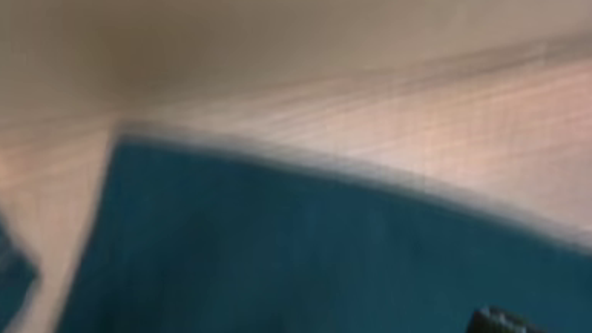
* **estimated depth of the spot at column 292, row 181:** 0.351 meters
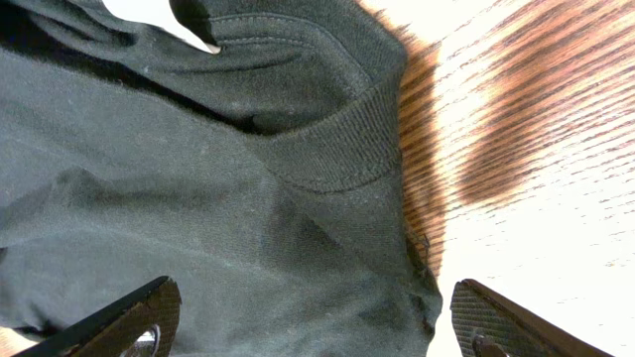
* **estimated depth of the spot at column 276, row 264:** 0.145 meters
